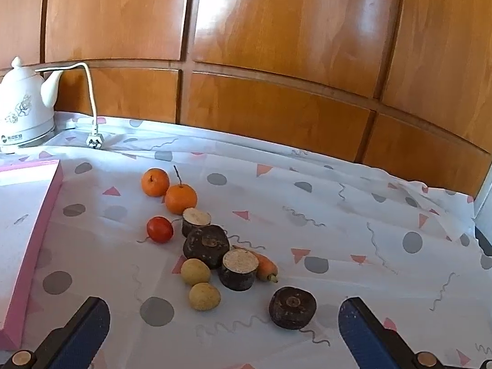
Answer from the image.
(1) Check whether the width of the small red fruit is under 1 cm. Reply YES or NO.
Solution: NO
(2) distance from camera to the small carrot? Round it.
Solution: Somewhere near 27 cm.
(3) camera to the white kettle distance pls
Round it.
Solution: About 41 cm.
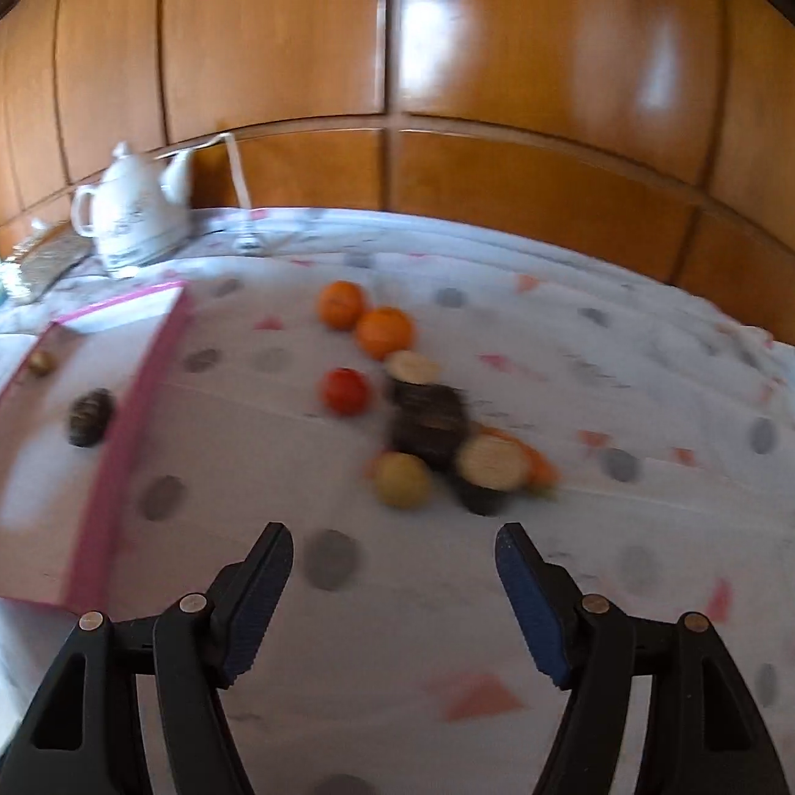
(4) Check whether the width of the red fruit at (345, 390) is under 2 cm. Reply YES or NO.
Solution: NO
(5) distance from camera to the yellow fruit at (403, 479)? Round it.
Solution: Somewhere near 18 cm.
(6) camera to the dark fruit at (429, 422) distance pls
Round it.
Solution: About 20 cm.
